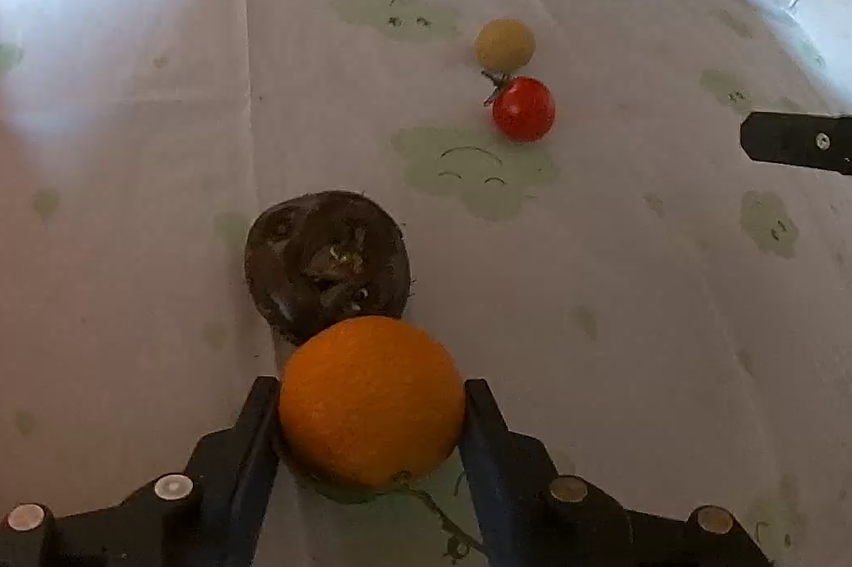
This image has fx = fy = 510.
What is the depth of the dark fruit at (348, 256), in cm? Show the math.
True span ≈ 4.3 cm
Endpoints: (249, 293), (403, 237)
Span in pixels = sqrt((403 - 249)^2 + (293 - 237)^2) = 164 px
Distance from the camera = focal length * true span / span in pixels = 510 * 4.3 / 164 = 13.4 cm
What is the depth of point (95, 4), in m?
0.191
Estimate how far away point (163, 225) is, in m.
0.144
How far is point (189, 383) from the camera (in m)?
0.123
